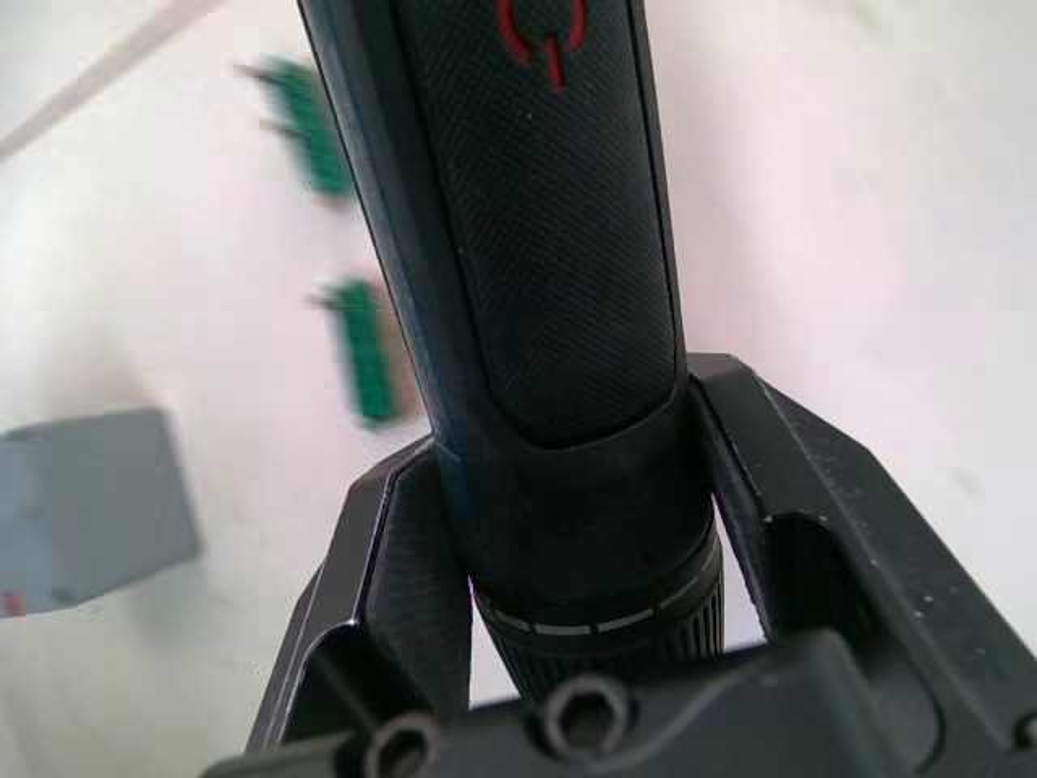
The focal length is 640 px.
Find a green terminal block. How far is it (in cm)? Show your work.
Location: (350, 300)
Edge pixels: (343, 284), (387, 419)
Size in pixels = sqrt((387 - 343)**2 + (419 - 284)**2) = 142 px
Physical size ~ 4.5 cm
Distance from the camera = focal length * physical size / size in pixels = 640 * 4.5 / 142 = 20.3 cm
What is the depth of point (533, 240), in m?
0.062
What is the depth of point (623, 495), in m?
0.074
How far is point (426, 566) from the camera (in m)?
0.075
